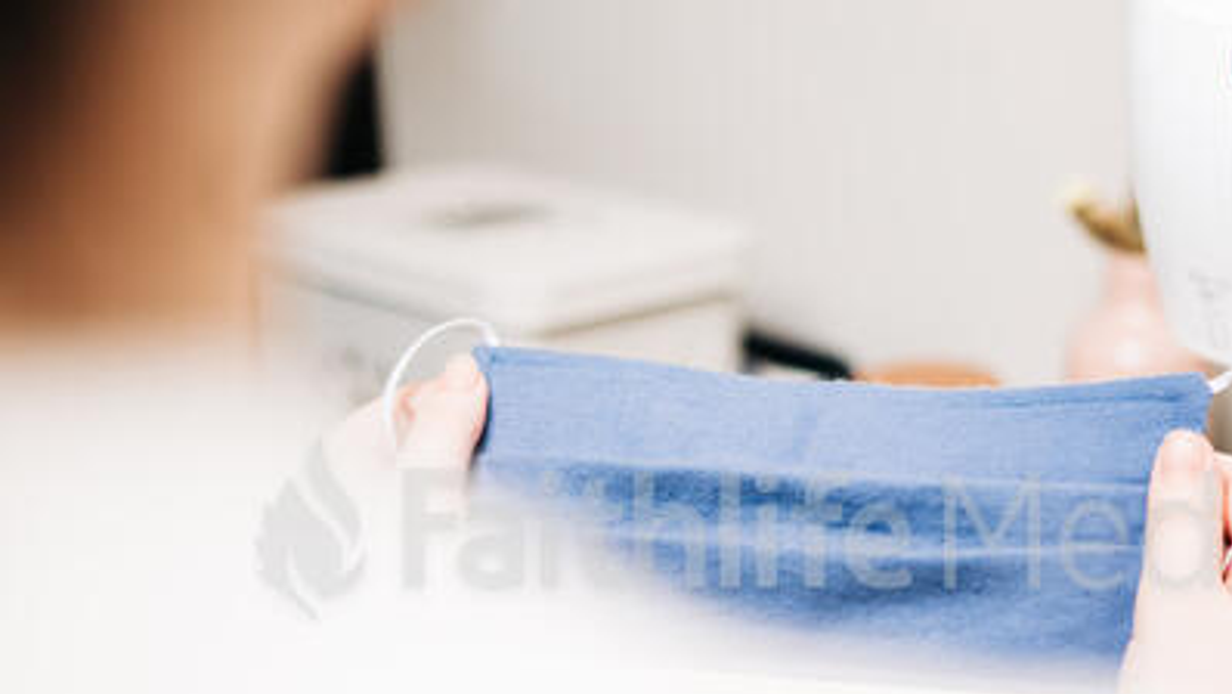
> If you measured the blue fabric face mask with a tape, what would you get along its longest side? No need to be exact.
Around 7 inches.
